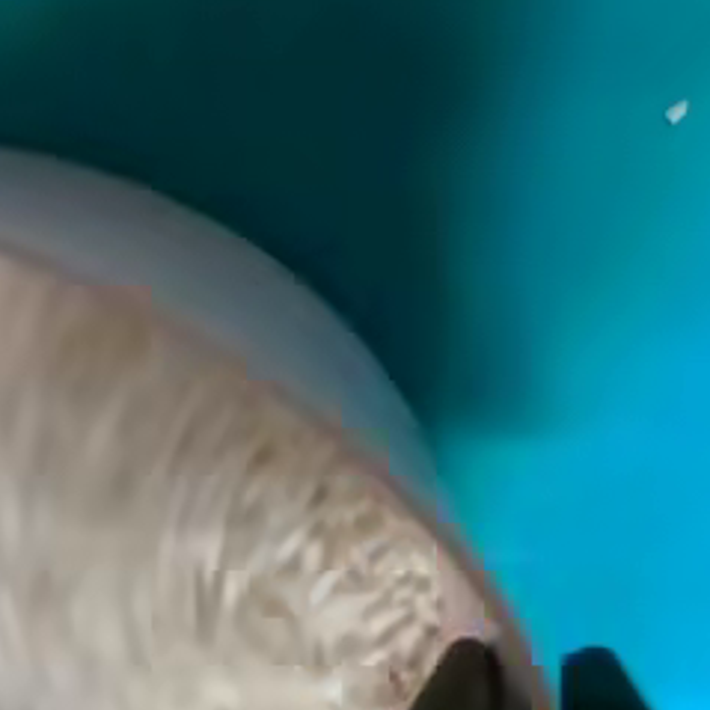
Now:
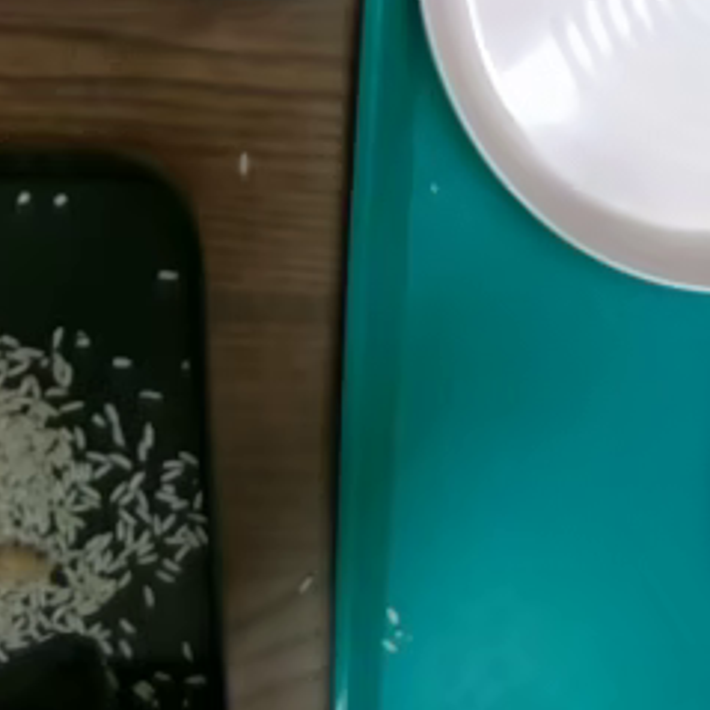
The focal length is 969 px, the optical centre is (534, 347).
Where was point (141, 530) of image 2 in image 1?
out of view
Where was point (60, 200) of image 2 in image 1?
out of view
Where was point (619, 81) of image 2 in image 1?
out of view
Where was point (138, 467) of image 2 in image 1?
out of view
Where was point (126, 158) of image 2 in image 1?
out of view
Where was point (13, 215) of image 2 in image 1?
out of view
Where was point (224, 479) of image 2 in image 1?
out of view
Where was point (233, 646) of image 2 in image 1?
out of view
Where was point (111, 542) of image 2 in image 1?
out of view
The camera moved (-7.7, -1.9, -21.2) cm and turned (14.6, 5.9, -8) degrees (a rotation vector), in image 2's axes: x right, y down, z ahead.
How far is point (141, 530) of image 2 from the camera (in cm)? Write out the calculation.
Same point in image 1: out of view, so can't triangulate
Depth by eye ~ 28.7 cm
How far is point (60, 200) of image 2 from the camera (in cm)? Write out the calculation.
Same point in image 1: out of view, so can't triangulate
Depth by eye ~ 26.3 cm
